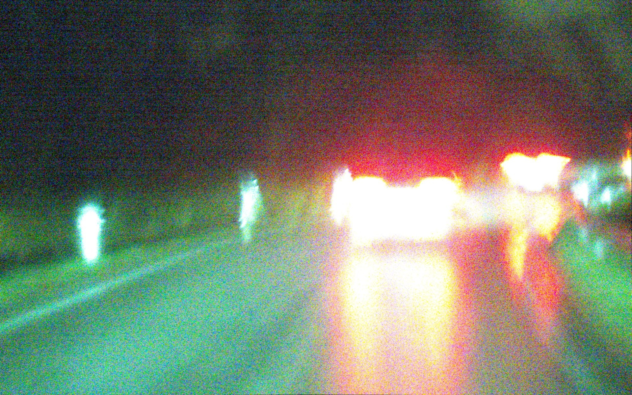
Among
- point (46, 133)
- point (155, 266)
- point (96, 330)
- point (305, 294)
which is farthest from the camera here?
point (46, 133)

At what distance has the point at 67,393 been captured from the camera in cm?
736

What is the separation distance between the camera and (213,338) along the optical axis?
9.51 metres

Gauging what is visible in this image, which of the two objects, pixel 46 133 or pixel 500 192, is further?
pixel 500 192

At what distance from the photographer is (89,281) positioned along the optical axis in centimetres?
1380

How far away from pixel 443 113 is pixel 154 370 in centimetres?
4690

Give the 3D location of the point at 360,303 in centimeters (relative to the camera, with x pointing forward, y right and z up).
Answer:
(1175, 49, -114)

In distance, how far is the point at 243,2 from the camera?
4195cm

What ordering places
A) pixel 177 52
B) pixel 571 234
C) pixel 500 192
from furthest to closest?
pixel 500 192
pixel 177 52
pixel 571 234

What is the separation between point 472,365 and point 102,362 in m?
2.79

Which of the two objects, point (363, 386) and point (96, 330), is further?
point (96, 330)

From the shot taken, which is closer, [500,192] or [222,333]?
[222,333]

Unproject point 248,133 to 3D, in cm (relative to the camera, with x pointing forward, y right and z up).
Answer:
(3494, -202, 184)

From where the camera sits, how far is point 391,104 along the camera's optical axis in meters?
46.0

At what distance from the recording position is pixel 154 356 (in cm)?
867

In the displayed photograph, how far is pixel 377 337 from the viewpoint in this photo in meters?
9.86

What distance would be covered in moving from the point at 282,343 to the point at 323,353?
16.9 inches

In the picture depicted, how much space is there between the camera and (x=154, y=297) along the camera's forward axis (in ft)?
40.5

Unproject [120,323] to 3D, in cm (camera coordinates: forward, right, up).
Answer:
(1045, -179, -119)

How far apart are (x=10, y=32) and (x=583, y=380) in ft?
73.0

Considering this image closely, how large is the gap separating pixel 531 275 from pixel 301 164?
77.6 feet

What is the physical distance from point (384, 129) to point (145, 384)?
3890 centimetres

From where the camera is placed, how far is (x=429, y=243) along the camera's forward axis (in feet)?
60.1
